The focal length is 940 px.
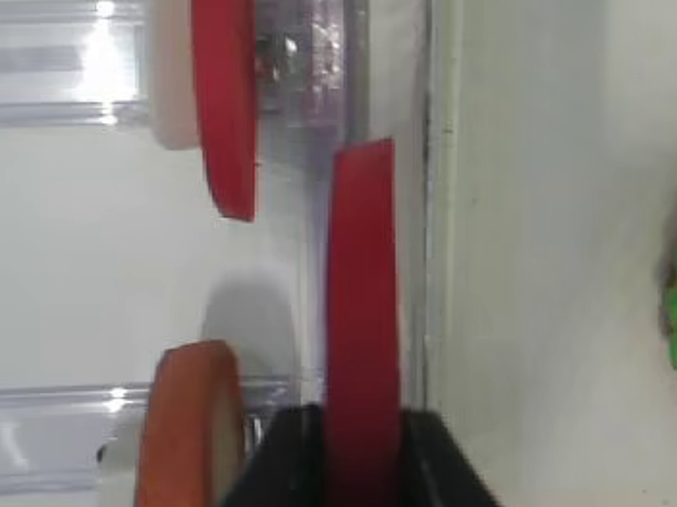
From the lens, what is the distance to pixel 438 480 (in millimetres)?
96

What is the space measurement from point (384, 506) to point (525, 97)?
0.189m

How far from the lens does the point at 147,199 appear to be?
0.276m

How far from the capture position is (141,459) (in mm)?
209

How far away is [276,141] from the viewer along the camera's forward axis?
0.273 m

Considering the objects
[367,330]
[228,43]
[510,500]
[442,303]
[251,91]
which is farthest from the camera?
[510,500]

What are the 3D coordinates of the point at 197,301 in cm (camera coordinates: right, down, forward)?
(-4.2, 1.4, 28.5)

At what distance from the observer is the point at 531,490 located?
0.306 m

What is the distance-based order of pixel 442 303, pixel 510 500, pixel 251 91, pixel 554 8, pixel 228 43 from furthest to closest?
1. pixel 510 500
2. pixel 442 303
3. pixel 554 8
4. pixel 251 91
5. pixel 228 43

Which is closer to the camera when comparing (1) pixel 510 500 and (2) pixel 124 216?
(2) pixel 124 216

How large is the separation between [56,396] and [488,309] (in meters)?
0.134

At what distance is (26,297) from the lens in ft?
0.927

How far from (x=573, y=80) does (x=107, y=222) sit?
142 mm

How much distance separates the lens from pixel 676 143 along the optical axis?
0.276 metres

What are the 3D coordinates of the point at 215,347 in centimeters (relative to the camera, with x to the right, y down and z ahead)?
(-3.2, 2.5, 24.7)

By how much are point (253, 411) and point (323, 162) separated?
80 mm

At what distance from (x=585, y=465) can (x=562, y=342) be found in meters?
0.043

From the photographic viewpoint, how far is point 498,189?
0.914 feet

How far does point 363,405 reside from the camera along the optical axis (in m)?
0.105

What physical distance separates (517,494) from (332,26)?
159 millimetres

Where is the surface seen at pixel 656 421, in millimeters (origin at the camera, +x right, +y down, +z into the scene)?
(101, 53, 301)
